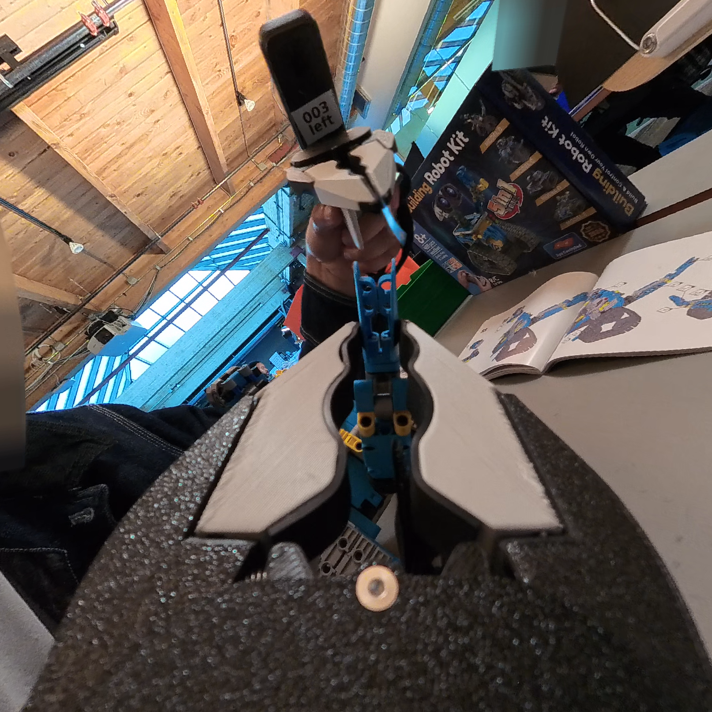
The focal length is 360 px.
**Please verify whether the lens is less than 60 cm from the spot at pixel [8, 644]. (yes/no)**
yes

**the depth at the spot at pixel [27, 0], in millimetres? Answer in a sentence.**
The distance from the camera to the spot at pixel [27, 0] is 2323 mm.

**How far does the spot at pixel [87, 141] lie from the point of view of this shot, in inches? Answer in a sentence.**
Looking through the camera, the spot at pixel [87, 141] is about 131.5 in away.

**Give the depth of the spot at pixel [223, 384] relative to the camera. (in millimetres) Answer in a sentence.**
The estimated depth of the spot at pixel [223, 384] from the camera is 310 mm.

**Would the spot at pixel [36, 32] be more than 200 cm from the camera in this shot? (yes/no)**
yes

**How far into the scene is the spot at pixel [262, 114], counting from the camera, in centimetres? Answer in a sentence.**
The spot at pixel [262, 114] is at a depth of 500.1 cm.

